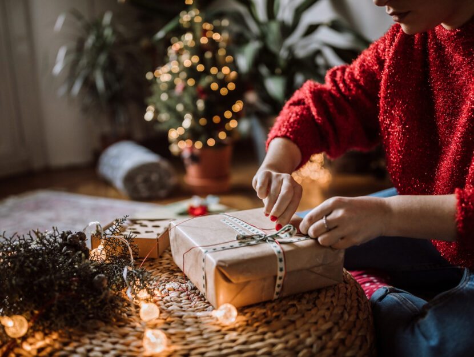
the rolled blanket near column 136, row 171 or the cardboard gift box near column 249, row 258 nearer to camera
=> The cardboard gift box.
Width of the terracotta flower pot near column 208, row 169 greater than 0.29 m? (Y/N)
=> N.
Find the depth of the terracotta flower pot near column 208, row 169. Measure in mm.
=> 2465 mm.
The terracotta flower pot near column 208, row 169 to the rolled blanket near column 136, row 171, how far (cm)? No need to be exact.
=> 28 cm.
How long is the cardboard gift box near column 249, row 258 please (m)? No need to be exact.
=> 0.27 m.
